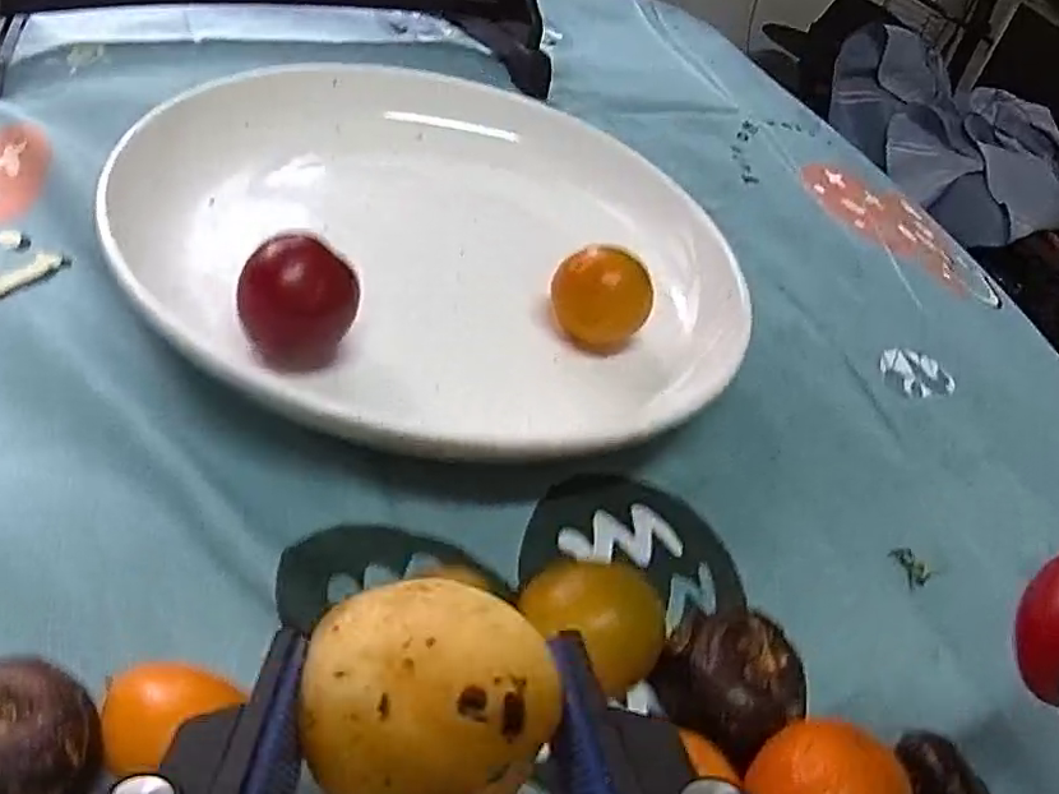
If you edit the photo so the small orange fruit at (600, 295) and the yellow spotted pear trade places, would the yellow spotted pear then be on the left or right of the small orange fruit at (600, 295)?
right
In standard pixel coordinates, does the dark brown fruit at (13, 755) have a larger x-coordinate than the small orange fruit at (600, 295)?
no
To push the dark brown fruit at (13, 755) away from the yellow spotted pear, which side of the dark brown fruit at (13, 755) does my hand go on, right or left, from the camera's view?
right
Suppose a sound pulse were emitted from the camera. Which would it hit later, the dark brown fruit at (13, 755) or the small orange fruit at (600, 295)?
the small orange fruit
